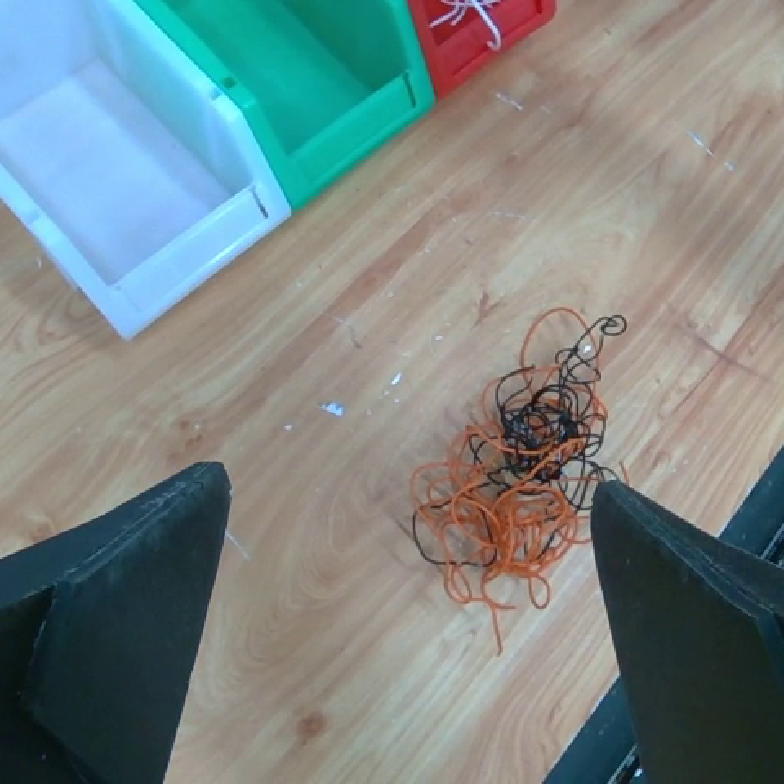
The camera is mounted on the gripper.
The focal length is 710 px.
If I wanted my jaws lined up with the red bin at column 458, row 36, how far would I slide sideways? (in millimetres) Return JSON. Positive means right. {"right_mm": 23}
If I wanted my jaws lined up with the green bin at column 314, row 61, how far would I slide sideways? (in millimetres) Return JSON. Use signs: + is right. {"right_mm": -71}
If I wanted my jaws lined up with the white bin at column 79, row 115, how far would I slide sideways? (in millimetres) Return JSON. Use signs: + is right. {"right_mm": -211}
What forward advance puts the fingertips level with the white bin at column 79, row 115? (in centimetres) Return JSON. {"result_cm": 32.7}
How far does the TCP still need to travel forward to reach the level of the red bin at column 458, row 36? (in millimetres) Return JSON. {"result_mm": 372}
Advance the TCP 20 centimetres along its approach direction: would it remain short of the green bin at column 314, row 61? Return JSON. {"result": true}
